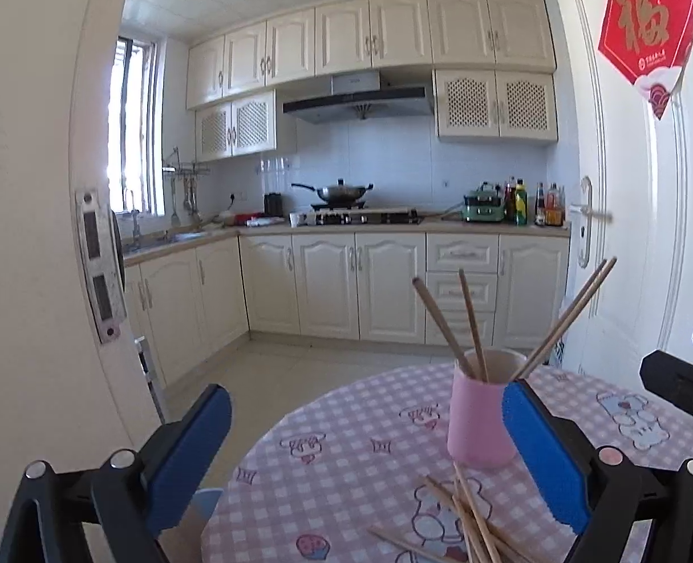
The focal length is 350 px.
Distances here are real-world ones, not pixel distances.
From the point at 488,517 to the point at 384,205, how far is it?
230.9 cm

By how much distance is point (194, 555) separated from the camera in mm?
318

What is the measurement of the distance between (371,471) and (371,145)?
234.0 centimetres

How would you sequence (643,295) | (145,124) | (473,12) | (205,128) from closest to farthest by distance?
(643,295), (473,12), (145,124), (205,128)

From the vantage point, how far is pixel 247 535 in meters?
0.243

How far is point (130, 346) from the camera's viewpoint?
1.013ft

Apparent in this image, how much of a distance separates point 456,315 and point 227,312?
4.581 ft

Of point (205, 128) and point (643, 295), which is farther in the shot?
point (205, 128)

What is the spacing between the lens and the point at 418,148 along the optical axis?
225.9 centimetres

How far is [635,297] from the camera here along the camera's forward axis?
1.851 feet

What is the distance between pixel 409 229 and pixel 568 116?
1122mm

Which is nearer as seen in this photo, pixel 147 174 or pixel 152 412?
pixel 152 412

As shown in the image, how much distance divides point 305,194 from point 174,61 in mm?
1547

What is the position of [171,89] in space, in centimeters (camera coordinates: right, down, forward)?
(-134.1, -143.8, 213.4)

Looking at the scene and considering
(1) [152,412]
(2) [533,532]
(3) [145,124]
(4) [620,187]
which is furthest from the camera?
(3) [145,124]

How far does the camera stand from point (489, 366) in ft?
1.130

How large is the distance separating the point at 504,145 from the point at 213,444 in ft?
8.000

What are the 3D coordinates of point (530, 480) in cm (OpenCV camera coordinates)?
(18.2, 20.0, 27.6)

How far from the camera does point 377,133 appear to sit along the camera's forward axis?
2317mm

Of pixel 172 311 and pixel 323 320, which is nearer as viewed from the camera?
pixel 172 311

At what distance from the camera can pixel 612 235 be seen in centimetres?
66.4

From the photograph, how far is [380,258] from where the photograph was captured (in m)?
1.990

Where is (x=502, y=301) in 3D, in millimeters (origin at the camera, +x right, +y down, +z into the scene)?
(864, 109, 1820)
